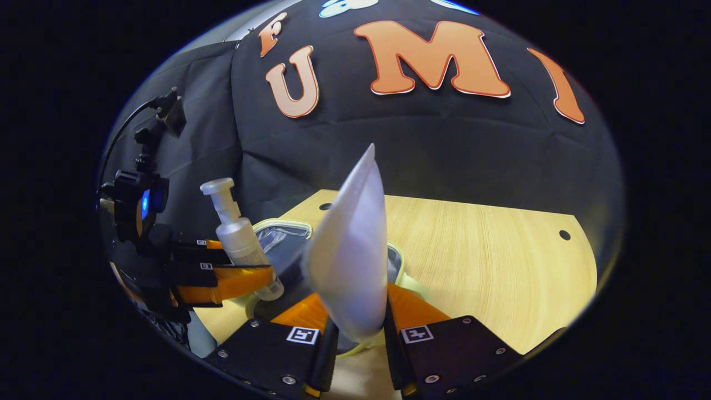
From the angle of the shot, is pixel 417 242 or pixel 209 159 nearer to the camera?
pixel 417 242

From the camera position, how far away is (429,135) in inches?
17.80

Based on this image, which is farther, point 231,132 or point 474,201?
point 231,132

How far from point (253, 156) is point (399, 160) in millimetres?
786

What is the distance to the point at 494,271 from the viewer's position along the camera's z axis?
296 millimetres

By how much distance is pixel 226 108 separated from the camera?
0.611 meters

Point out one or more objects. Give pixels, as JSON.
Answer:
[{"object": "pump bottle", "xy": [239, 239]}, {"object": "white tube", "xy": [350, 255]}, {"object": "suitcase", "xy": [280, 241]}]

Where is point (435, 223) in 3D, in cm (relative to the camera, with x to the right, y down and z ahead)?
(24.3, 1.8, 49.9)

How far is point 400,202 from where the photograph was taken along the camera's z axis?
64.6cm

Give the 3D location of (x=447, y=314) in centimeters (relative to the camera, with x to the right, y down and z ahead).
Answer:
(17.4, 20.0, 25.6)

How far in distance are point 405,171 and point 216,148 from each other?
2.948 ft

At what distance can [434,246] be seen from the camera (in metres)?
0.421

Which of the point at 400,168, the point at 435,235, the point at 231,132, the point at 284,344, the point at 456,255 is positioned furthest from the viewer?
the point at 231,132

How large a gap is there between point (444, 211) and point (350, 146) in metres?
0.402

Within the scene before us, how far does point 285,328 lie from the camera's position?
0.075 m

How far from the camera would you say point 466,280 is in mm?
309

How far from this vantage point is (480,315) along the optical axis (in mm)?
224

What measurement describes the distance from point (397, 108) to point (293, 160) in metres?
0.516
